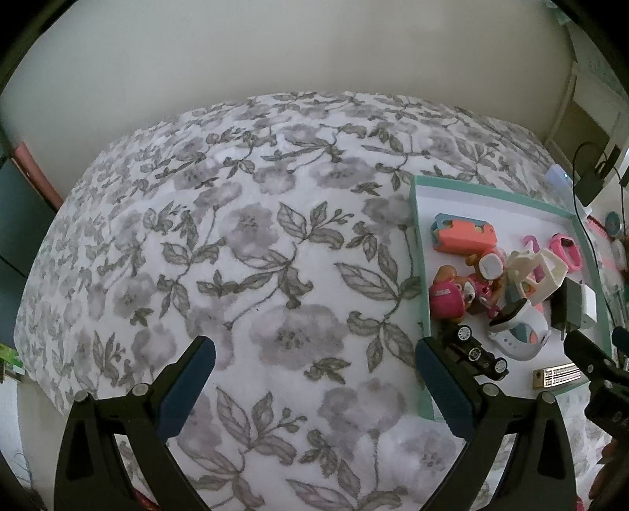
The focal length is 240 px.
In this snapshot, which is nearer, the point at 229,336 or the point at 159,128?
the point at 229,336

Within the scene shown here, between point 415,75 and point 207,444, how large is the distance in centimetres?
69.3

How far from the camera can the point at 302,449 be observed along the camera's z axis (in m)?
0.15

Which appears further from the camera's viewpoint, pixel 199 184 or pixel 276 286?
pixel 199 184

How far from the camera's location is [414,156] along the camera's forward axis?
0.28 metres

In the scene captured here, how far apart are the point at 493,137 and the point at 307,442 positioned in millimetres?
541

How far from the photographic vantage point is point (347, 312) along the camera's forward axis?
20.1 cm

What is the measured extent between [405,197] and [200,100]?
56.5 cm

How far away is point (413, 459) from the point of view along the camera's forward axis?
0.14m

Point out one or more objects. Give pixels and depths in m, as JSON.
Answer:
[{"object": "flowered bed cover", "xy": [236, 236], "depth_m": 0.249}]

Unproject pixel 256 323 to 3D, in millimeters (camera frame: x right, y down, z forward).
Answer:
(-49, 46, 203)

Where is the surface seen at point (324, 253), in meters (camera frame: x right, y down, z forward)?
(0.010, -0.016, 0.229)

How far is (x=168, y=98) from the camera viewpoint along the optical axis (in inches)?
17.25

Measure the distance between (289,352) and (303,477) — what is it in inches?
4.34

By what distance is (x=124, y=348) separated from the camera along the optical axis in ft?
0.65

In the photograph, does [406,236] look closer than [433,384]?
No

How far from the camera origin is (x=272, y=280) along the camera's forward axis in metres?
0.22

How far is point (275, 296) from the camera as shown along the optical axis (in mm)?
213
